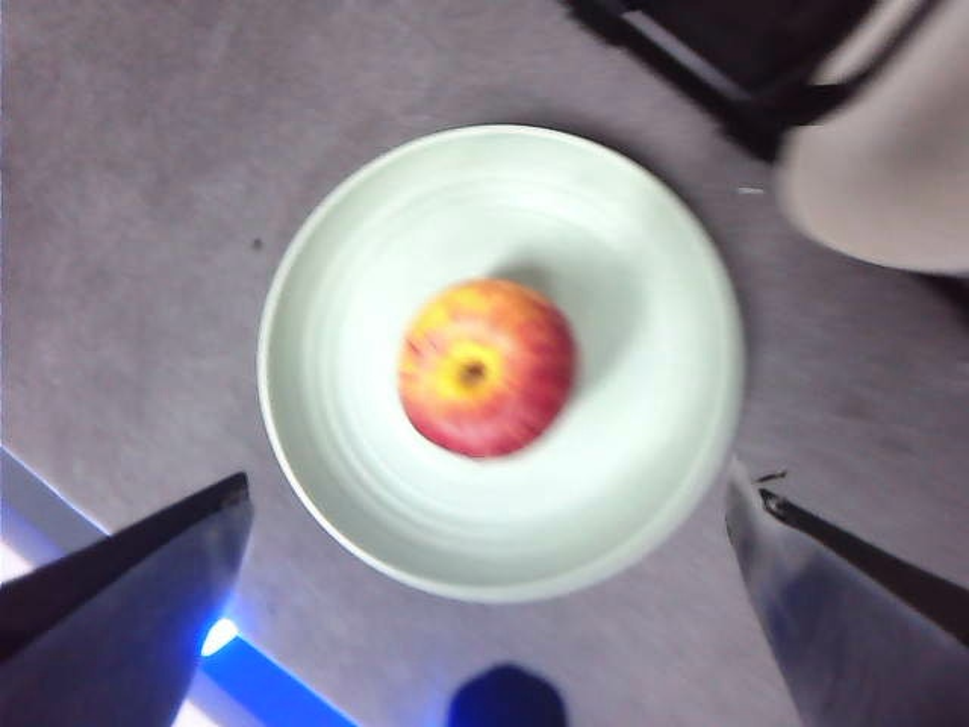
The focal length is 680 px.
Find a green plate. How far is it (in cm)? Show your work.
Pixel: (348, 258)
Opposite edges: (501, 126), (501, 602)
Span in pixels = 602 − 126 = 476 px
Physical span ≈ 20.1 cm
Depth = focal length × physical span / span in pixels = 680 × 20.1 / 476 = 28.7 cm
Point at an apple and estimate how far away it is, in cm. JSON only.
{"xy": [486, 368], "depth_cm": 24.4}
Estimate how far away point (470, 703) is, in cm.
32.2
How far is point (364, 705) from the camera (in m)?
0.325
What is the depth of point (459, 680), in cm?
32.2
